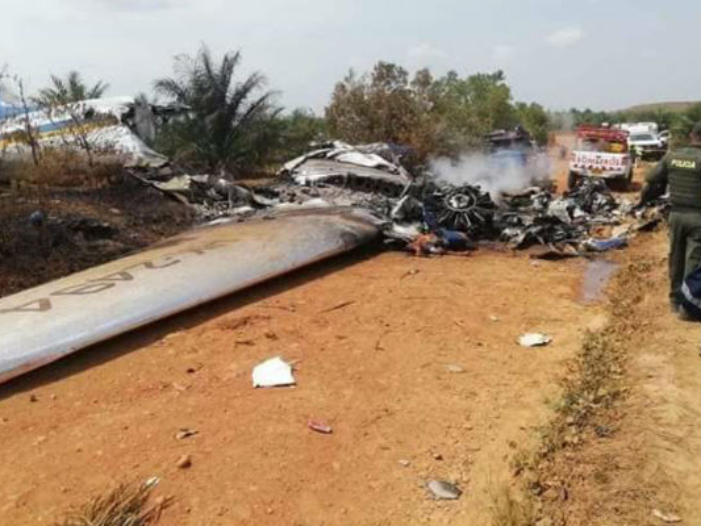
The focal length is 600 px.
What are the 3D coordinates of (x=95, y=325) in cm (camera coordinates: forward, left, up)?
(468, 203, -50)

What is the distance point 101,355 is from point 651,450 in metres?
3.95

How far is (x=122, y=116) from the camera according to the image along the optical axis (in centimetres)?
1381

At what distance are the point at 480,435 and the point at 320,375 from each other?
4.16ft

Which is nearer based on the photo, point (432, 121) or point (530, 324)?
point (530, 324)

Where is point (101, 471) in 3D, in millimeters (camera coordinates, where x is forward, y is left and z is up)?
(3183, 1343, -1126)

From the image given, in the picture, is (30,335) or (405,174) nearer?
(30,335)

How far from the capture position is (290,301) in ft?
19.9

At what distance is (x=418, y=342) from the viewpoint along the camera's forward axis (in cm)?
502

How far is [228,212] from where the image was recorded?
10514 mm

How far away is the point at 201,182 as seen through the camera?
12.0 m

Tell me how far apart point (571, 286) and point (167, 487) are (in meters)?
5.39

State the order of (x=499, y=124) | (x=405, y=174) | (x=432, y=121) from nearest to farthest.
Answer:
1. (x=405, y=174)
2. (x=432, y=121)
3. (x=499, y=124)

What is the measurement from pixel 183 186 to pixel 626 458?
33.7 feet

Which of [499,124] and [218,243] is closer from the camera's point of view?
[218,243]

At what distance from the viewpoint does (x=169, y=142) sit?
60.8 ft

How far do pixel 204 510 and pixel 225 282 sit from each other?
308 cm

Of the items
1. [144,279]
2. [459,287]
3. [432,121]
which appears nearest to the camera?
[144,279]

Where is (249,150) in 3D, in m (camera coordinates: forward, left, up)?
(19.01, 3.25, 3.61)

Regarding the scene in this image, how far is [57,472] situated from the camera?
3.19 m

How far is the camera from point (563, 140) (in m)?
42.8

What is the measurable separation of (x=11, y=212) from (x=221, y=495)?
278 inches

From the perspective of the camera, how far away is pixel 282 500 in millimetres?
2988
